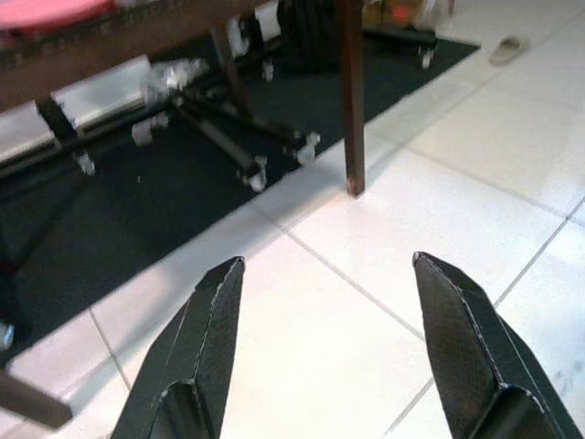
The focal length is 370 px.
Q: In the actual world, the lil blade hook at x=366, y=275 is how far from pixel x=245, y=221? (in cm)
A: I can't find the lil blade hook in this picture.
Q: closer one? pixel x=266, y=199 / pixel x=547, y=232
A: It's pixel x=547, y=232.
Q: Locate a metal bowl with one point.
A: I don't see the metal bowl anywhere in the frame.
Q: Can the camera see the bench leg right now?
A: yes
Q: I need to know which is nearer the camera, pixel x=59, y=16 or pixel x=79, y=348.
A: I'd say pixel x=59, y=16.
